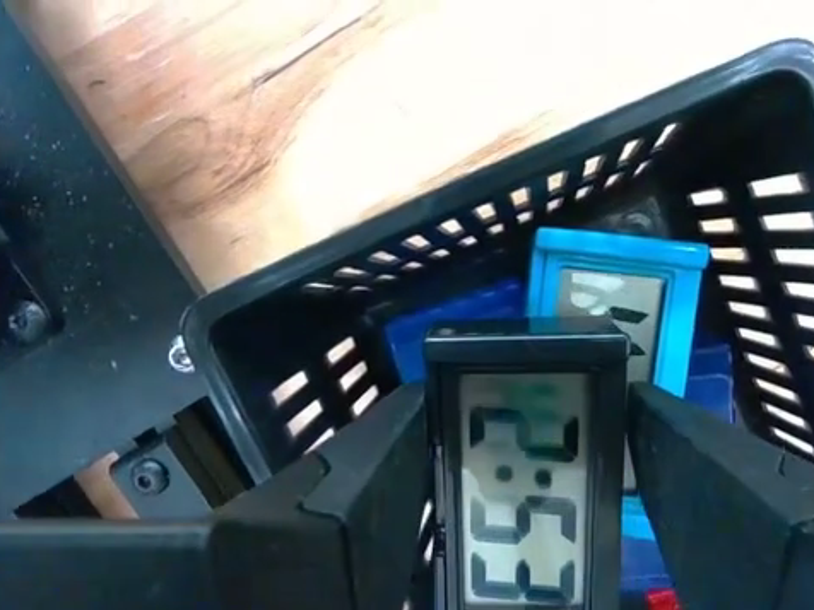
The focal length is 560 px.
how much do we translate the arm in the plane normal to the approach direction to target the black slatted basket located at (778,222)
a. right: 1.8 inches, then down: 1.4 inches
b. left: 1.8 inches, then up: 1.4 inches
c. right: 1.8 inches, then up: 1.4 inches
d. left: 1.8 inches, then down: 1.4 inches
c
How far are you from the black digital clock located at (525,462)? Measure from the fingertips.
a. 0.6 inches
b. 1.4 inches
a
